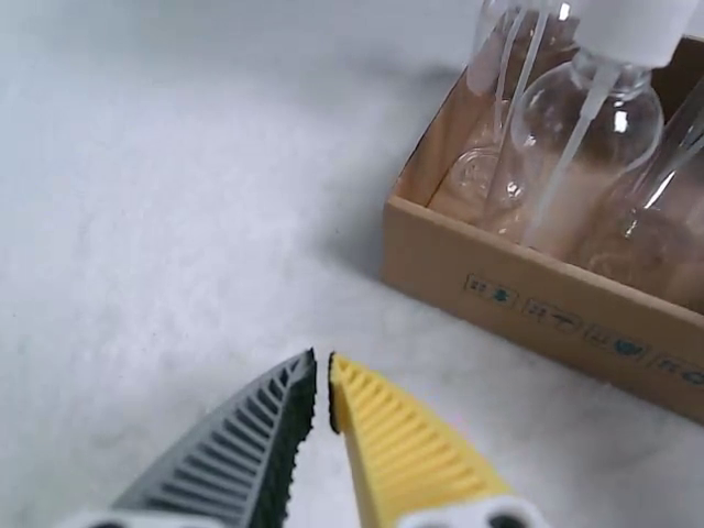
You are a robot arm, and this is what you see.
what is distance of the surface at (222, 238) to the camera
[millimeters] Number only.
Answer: 286
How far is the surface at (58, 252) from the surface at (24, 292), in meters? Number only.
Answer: 0.029
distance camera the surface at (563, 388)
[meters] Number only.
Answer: 0.234
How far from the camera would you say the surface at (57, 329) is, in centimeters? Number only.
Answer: 25.8
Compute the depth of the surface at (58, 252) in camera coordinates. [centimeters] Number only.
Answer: 28.4
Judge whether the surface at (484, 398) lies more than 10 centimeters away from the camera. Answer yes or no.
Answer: Yes
